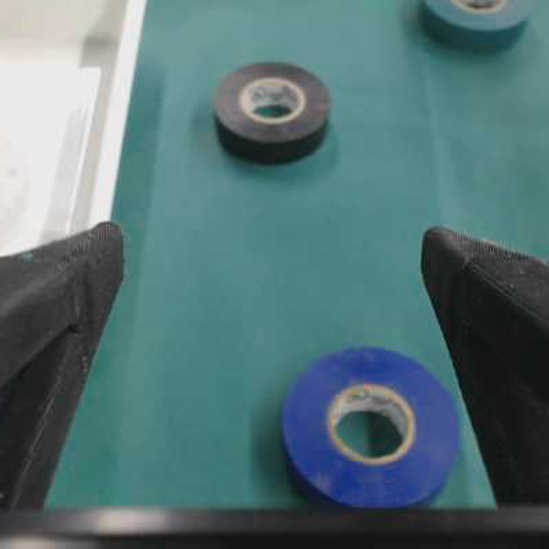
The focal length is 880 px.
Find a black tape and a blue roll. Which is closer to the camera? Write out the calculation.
Black tape: pixel (270, 105), depth ≈ 51.2 cm
Blue roll: pixel (383, 383), depth ≈ 38.2 cm
Comparison: 38.2 < 51.2
Closer to the camera: blue roll
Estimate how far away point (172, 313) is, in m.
0.424
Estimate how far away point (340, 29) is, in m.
0.569
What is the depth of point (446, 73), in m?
0.544
